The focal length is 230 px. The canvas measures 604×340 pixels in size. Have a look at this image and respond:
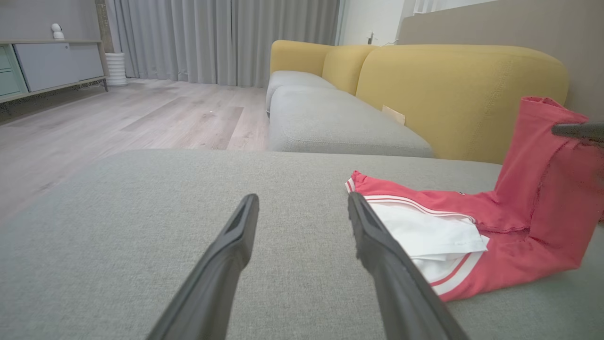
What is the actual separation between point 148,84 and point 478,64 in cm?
355.6

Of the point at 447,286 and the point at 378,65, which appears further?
the point at 378,65

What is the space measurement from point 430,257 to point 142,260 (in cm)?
29.7

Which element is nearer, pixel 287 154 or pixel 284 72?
pixel 287 154

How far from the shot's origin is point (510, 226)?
11.96 inches

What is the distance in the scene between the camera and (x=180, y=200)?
310mm

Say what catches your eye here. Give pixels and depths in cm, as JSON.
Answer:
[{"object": "garment", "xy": [471, 236], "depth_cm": 26.2}]

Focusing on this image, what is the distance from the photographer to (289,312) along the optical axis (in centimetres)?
20.1

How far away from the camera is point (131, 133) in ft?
4.848

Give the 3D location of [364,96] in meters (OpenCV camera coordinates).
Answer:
(0.419, -0.552, 1.516)

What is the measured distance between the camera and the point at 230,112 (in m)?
2.183

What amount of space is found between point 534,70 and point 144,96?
295.7cm

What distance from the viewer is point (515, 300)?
0.233 m

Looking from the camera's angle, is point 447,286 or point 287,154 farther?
point 287,154

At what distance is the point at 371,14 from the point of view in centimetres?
218.6

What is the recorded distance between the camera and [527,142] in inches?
11.21

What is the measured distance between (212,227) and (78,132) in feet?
5.807

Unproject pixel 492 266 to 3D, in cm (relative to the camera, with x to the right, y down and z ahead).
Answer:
(21.1, 9.6, 24.6)
